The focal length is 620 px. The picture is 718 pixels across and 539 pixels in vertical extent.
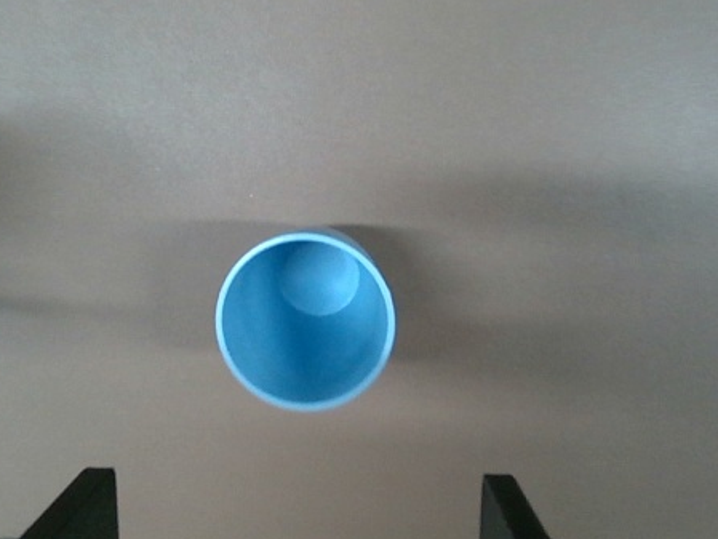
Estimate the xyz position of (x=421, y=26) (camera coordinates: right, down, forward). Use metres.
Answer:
(0.034, -0.133, 0.340)

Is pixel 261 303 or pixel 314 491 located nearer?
pixel 261 303

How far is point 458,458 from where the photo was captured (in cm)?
39.1

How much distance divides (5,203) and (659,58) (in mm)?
382

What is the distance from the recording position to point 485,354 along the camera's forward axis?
14.86 inches

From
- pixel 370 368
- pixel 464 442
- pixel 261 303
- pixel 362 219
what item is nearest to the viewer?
pixel 370 368

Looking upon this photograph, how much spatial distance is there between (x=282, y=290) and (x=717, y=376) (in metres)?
0.269

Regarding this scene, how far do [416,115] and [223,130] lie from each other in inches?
4.32

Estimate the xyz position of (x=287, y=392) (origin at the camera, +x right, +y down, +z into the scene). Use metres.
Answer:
(-0.034, 0.057, 0.287)

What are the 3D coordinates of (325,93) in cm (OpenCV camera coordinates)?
(-1.9, -9.8, 34.7)

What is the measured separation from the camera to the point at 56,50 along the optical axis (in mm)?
341

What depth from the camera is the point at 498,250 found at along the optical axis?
365 millimetres

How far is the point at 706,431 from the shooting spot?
1.273 feet

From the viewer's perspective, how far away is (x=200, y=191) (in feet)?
1.172

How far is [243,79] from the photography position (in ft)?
1.132

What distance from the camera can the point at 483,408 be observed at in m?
0.384

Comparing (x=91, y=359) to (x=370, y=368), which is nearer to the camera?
(x=370, y=368)

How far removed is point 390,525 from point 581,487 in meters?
0.124

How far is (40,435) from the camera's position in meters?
0.387

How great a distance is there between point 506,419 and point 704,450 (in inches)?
4.98

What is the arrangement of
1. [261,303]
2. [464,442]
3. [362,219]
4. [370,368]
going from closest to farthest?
[370,368] < [261,303] < [362,219] < [464,442]

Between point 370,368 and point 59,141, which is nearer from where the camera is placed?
point 370,368

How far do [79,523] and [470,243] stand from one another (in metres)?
0.275
